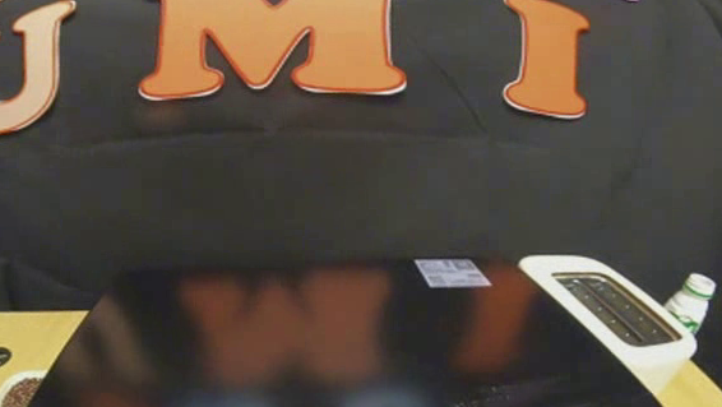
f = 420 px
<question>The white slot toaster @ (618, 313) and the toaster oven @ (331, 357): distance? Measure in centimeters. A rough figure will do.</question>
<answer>32 centimeters</answer>
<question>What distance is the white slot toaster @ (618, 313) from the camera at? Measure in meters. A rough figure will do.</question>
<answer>0.36 meters</answer>
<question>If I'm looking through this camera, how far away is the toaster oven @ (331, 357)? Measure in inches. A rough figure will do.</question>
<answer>8 inches</answer>
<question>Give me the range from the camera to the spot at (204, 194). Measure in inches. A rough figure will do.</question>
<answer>21 inches</answer>
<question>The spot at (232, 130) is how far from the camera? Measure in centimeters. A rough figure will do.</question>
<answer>50 centimeters</answer>
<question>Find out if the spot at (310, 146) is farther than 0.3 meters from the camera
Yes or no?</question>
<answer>Yes</answer>
